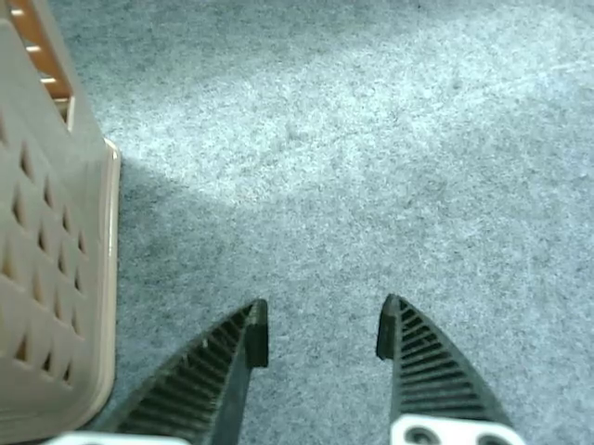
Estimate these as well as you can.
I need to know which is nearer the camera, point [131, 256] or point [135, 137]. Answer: point [131, 256]
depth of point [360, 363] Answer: 20.6 cm
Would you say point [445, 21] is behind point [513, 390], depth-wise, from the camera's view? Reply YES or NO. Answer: YES
